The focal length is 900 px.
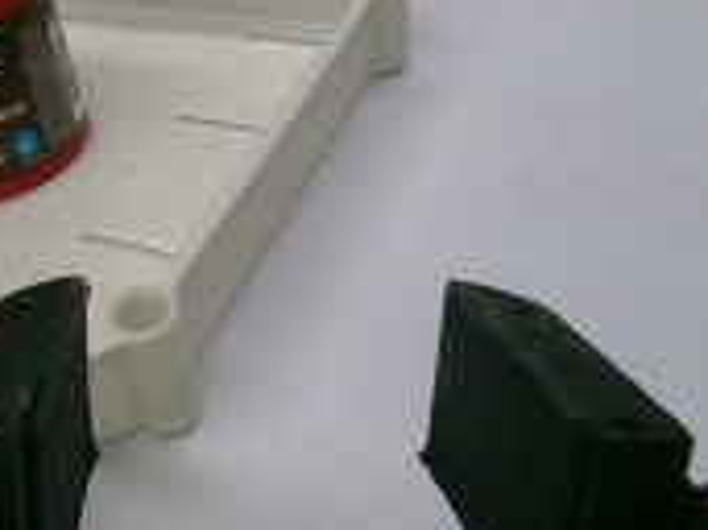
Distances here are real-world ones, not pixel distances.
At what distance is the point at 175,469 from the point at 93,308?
60 millimetres

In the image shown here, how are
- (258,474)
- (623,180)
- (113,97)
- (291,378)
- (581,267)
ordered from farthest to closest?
1. (113,97)
2. (623,180)
3. (581,267)
4. (291,378)
5. (258,474)

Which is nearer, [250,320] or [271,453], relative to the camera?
[271,453]

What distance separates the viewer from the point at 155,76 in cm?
32.6

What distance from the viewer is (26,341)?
0.278ft

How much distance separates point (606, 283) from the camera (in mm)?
247

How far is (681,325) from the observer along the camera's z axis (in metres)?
0.236

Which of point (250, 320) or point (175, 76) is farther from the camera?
point (175, 76)

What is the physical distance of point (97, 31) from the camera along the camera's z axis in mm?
355

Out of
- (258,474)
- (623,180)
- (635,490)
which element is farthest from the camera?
(623,180)

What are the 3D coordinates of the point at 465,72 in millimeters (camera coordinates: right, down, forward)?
(35, -65, 320)

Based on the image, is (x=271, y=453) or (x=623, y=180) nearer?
(x=271, y=453)

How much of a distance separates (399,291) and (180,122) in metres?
0.108

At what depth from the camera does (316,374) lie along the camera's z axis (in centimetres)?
22.7

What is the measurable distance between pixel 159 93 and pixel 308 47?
5.6 cm

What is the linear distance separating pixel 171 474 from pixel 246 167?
0.256 feet

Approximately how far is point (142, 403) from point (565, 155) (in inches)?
5.92

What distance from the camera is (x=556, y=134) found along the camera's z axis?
0.293 meters

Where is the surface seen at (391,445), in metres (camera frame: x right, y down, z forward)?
(0.008, 0.042, 0.211)

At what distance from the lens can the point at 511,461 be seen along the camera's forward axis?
8.9 centimetres

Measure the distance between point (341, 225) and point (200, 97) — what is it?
84 millimetres

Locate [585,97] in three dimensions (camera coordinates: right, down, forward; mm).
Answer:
(71, -52, 306)

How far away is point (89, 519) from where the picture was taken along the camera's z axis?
0.198 m
